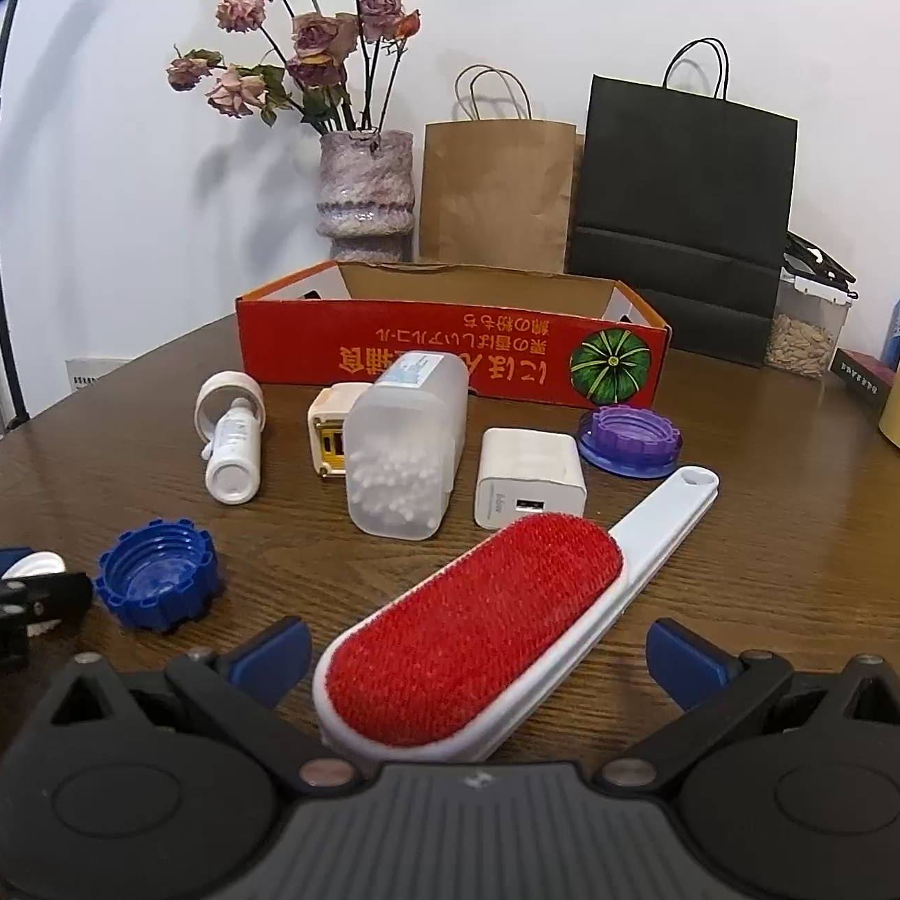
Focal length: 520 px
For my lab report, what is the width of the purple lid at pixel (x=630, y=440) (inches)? 2.6 inches
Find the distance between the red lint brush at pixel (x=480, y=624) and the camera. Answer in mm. 154 millimetres
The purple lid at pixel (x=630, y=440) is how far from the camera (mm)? 286 millimetres
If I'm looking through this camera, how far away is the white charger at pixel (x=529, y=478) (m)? 0.231 metres
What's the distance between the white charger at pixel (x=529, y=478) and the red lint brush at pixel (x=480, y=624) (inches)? 3.7 inches
